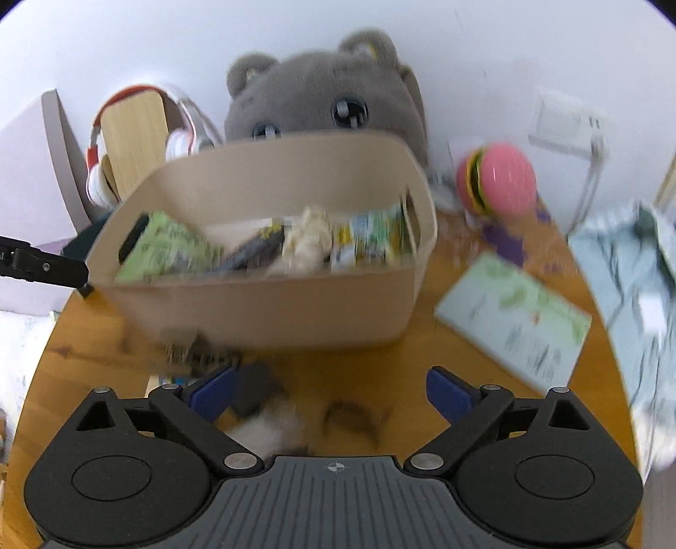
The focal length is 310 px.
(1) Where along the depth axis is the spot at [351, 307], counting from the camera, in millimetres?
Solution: ~220 millimetres
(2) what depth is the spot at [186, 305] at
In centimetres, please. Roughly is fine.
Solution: ~22 centimetres
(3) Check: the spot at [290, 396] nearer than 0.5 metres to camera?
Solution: yes
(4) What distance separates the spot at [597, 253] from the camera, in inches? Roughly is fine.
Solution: ~15 inches
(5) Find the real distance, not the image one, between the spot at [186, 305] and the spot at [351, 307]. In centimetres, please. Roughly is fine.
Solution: ~12 centimetres
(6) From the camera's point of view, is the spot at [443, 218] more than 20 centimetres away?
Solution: yes
